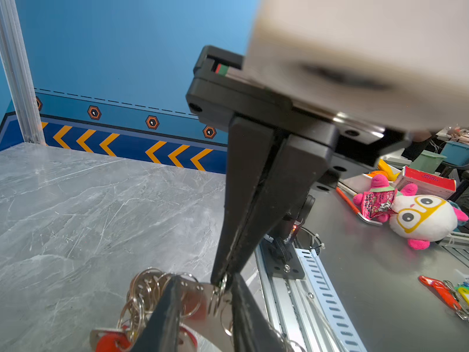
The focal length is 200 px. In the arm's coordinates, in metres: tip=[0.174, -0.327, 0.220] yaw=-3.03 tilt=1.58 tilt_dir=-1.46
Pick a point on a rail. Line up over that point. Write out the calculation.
Rail: pixel (325, 292)
Where the gripper would land: (198, 317)
Gap right in the picture ≈ 0.242 m
Gap up in the picture ≈ 0.158 m
Picture right, in the arm's axes = (cos(yaw), sin(yaw)) = (cos(-3.03), sin(-3.03)) = (-0.994, -0.111)
Picture up, in the arm's axes = (-sin(yaw), cos(yaw)) = (0.111, -0.994)
Move = gap right × picture right + gap up × picture up = 0.242 × (-0.994, -0.111) + 0.158 × (0.111, -0.994) = (-0.223, -0.184) m
New position = tip + move = (0.174, -0.327) + (-0.223, -0.184) = (-0.049, -0.511) m
Distance to move = √((-0.223)² + (-0.184)²) = 0.289 m
Already lined up (within 0.02 m)? 0.289 ≥ 0.02, so no
